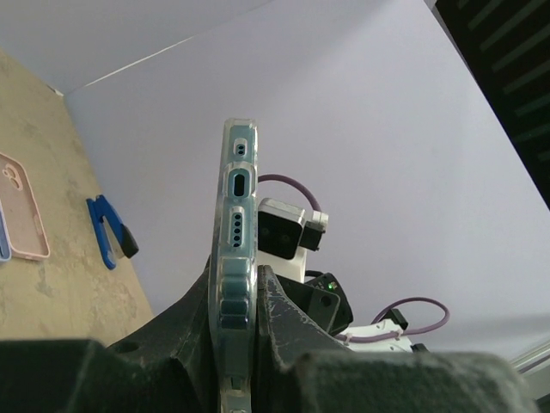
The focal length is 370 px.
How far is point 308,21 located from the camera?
928 mm

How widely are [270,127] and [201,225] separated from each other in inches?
11.21

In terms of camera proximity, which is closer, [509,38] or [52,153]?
[52,153]

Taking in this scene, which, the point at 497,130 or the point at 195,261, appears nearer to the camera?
the point at 195,261

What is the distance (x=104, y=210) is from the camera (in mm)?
705

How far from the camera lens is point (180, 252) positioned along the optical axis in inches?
33.18

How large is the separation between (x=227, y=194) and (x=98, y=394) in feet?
0.230

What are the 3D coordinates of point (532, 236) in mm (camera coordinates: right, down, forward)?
(598, 69, 876)

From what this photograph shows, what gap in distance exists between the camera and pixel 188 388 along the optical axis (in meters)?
0.066

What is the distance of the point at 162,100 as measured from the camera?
2.925ft

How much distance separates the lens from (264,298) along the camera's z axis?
103 mm

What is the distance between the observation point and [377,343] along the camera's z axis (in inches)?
19.84

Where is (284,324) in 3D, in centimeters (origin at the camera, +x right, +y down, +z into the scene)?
(0.2, 2.7, 8.5)

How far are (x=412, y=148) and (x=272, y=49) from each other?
0.416 meters

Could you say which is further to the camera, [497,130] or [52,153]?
[497,130]

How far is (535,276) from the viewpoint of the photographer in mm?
865

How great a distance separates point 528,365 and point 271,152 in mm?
743
